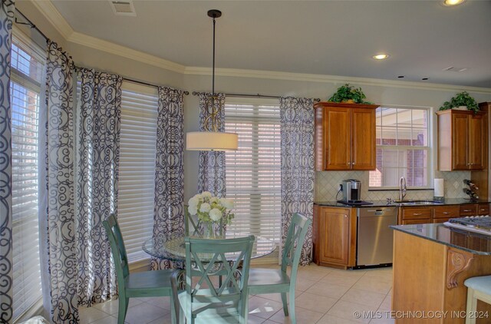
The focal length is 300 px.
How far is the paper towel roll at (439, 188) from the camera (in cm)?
494.9
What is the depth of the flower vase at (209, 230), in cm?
274.0
